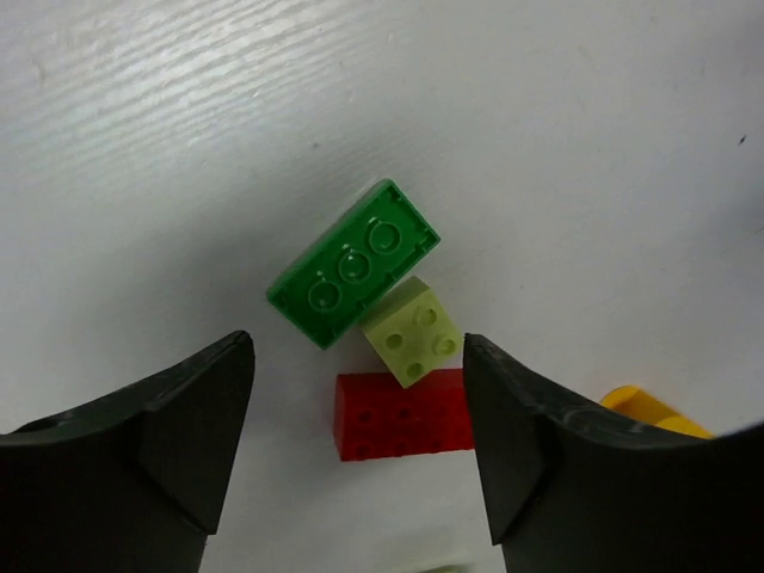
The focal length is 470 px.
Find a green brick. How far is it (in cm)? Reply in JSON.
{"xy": [377, 241], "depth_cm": 18.2}
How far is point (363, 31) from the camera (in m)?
0.166
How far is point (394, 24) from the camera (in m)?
0.168
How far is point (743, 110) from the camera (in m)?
0.217
